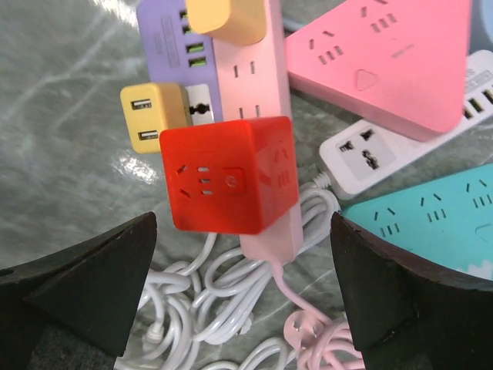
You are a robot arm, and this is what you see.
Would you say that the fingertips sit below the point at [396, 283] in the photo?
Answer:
No.
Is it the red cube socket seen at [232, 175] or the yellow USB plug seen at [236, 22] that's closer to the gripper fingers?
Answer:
The red cube socket.
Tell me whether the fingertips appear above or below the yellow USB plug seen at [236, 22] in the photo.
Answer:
Below.
